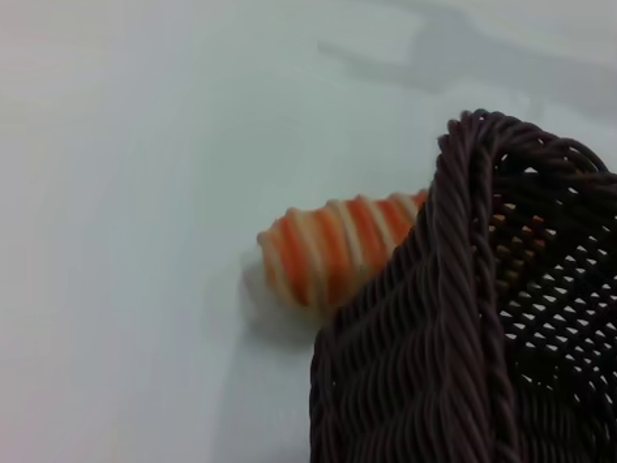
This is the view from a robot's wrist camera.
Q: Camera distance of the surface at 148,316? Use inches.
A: The surface at 148,316 sits about 13.7 in away.
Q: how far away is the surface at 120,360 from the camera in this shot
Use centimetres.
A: The surface at 120,360 sits about 33.4 cm away.
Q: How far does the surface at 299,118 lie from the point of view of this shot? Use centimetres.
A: It's roughly 43.4 cm from the lens.
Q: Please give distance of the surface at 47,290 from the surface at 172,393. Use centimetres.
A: It comes to 7.6 cm.
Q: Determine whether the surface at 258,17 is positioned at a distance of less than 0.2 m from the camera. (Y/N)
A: N
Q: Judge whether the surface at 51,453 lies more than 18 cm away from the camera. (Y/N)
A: Y
